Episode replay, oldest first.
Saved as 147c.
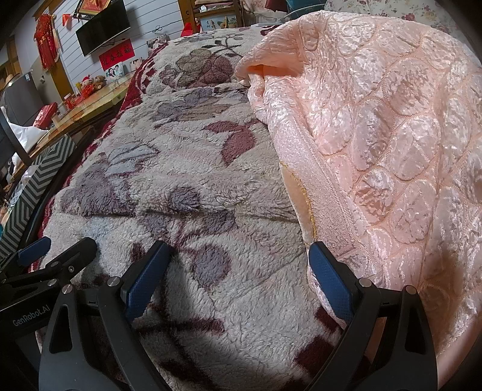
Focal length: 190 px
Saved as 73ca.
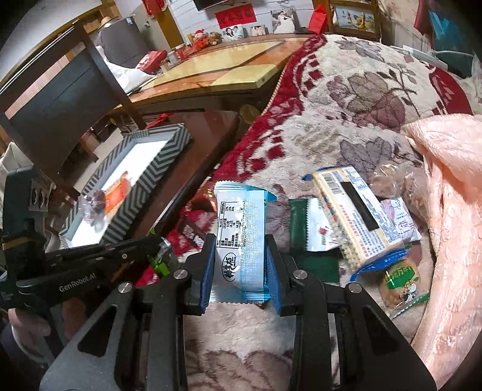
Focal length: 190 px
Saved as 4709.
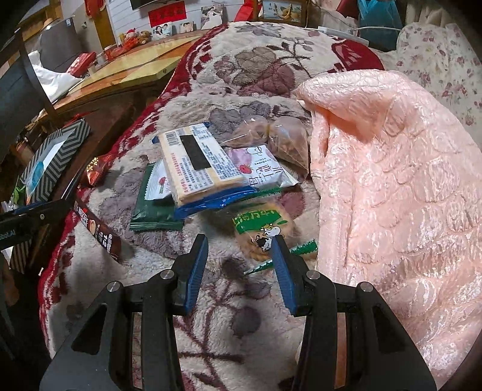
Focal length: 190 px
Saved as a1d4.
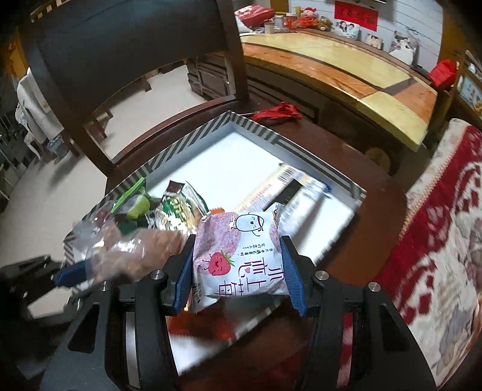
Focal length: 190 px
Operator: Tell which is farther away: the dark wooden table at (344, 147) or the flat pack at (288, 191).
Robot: Comparing the dark wooden table at (344, 147) with the flat pack at (288, 191), the object at greater depth is the dark wooden table.
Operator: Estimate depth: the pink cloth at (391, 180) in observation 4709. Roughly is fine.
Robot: The camera is separated from the pink cloth at (391, 180) in observation 4709 by 121mm.
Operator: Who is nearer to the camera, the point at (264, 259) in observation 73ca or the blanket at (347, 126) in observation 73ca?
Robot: Comparing the point at (264, 259) in observation 73ca and the blanket at (347, 126) in observation 73ca, the smaller distance from the camera belongs to the point at (264, 259) in observation 73ca.
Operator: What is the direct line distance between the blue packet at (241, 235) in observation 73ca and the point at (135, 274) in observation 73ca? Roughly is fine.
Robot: The Euclidean distance from the blue packet at (241, 235) in observation 73ca to the point at (135, 274) in observation 73ca measures 212mm.
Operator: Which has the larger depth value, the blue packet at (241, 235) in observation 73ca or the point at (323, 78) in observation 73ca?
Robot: When the blue packet at (241, 235) in observation 73ca and the point at (323, 78) in observation 73ca are compared by camera distance, the farther is the point at (323, 78) in observation 73ca.
